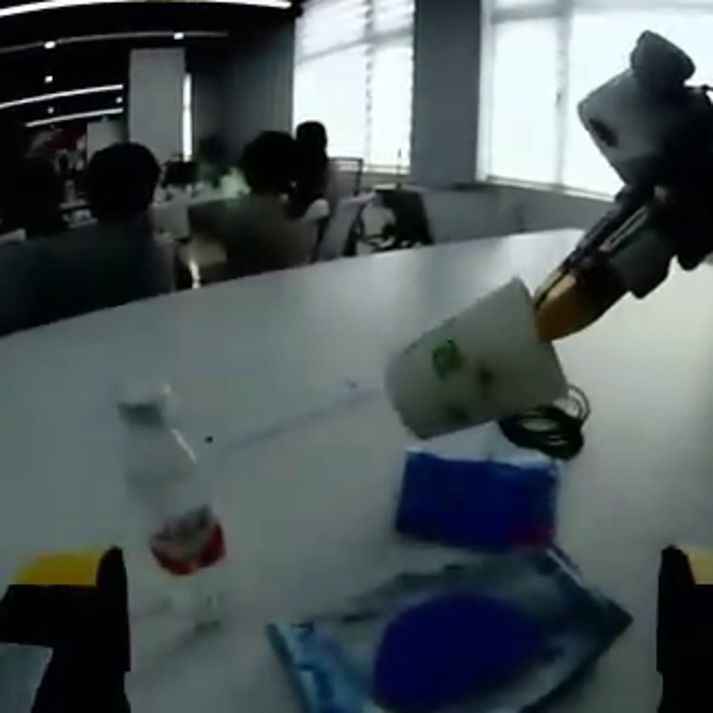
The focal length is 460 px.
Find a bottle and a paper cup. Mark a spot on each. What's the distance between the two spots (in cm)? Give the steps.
Bottle: pixel (166, 485), depth ≈ 21.4 cm
Paper cup: pixel (476, 369), depth ≈ 22.5 cm
Difference in the image plane ≈ 17.6 cm
Depth difference = 22.5 - 21.4 = 1.1 cm
Distance = √(difference in the image plane² + depth difference²) = √(17.6² + 1.1²) = 17.6 cm
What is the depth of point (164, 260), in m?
0.990
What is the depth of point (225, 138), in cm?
486.4
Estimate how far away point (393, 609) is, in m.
0.276
